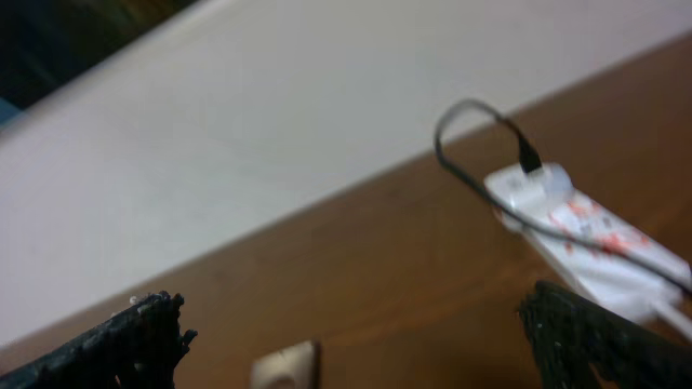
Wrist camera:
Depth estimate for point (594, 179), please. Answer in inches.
14.4
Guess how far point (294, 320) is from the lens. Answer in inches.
16.1
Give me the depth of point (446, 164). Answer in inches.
21.1
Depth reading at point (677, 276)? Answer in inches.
9.0
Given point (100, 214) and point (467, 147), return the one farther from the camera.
point (100, 214)
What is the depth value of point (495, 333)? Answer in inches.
11.0
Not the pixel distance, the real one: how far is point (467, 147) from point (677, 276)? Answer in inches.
13.8
